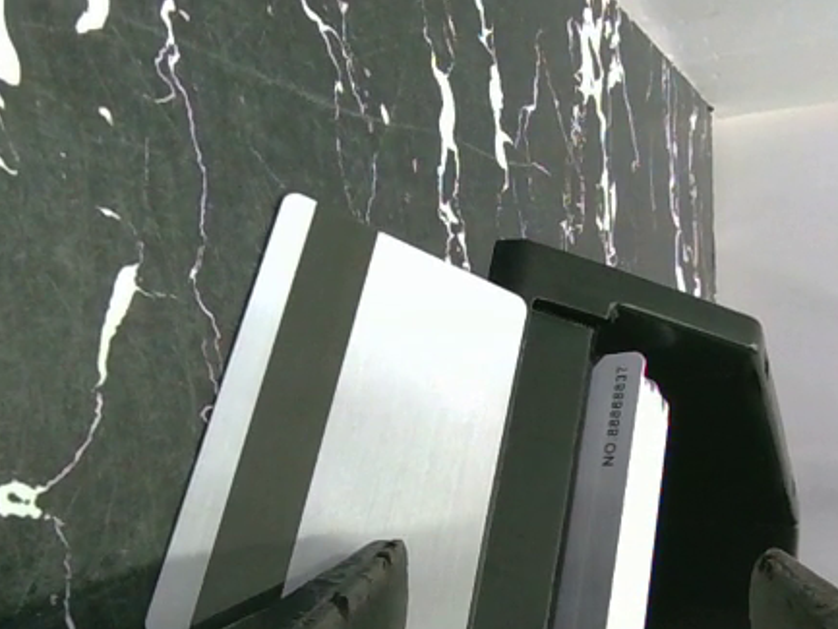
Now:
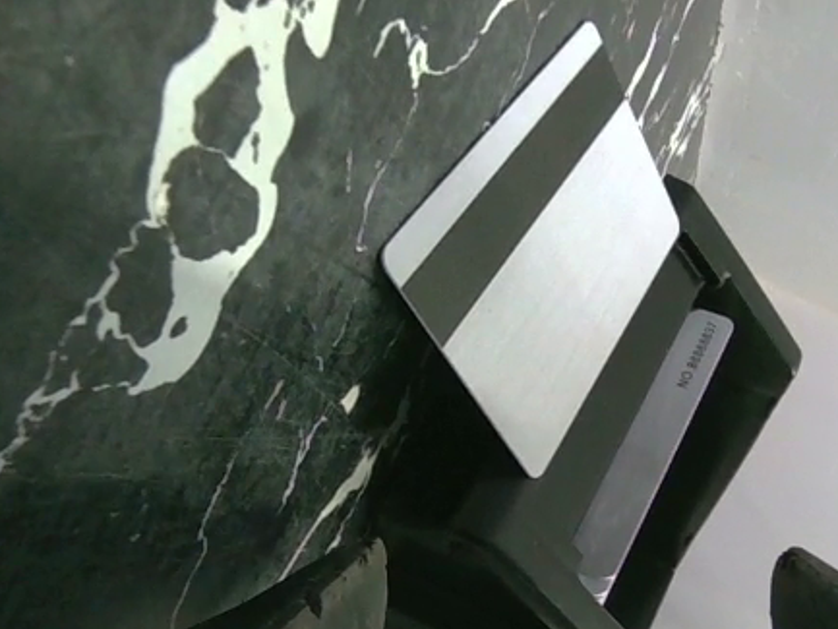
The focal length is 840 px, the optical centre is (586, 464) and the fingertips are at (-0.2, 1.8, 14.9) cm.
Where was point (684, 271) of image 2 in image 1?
[561, 330]
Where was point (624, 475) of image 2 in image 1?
[575, 602]
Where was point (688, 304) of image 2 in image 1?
[584, 361]
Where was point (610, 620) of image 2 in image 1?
out of view
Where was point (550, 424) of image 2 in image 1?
out of view
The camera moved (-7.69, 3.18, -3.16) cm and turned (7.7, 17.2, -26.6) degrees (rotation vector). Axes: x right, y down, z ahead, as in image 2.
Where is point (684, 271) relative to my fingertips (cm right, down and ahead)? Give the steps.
In image 1: (561, 330)
Lens distortion: small
Without the rotation = (561, 330) rotated by (-7.7, -17.2, 26.6) degrees = (350, 381)
Parallax in x = 350 - 684 = -334 px
Pixels from centre = 350 - 586 = -236 px
Depth = (focal length * move right - pixels from centre * move ahead) / parallax = (840 * (-7.69) - (-236) * (-3.16)) / (-334) = (-6459.6 - 745.76) / (-334) = -7205.36 / (-334) = 21.6 cm
Right of the camera = (x - centre x) * depth / focal length = (684 - 586) * 21.6 / 840 = 2.5 cm
Down from the camera = (y - centre y) * depth / focal length = (271 - 464) * 21.6 / 840 = -5.0 cm
Offset = (right, down, depth) - fingertips = (2.5, -5.0, 21.6) - (-0.2, 1.8, 14.9) = (2.7, -6.8, 6.7) cm
Would the fingertips close on that exact spot? no
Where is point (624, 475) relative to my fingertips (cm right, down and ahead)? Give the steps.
In image 1: (575, 602)
Lens distortion: small
Without the rotation = (575, 602) rotated by (-7.7, -17.2, 26.6) degrees = (222, 647)
Parallax in x = 222 - 624 = -402 px
Pixels from centre = 222 - 586 = -364 px
Depth = (focal length * move right - pixels from centre * move ahead) / parallax = (840 * (-7.69) - (-364) * (-3.16)) / (-402) = (-6459.6 - 1150.24) / (-402) = -7609.84 / (-402) = 18.9 cm
Right of the camera = (x - centre x) * depth / focal length = (624 - 586) * 18.9 / 840 = 0.9 cm
Down from the camera = (y - centre y) * depth / focal length = (475 - 464) * 18.9 / 840 = 0.2 cm
Offset = (right, down, depth) - fingertips = (0.9, 0.2, 18.9) - (-0.2, 1.8, 14.9) = (1.1, -1.6, 4.0) cm
Would the fingertips close on that exact spot? no
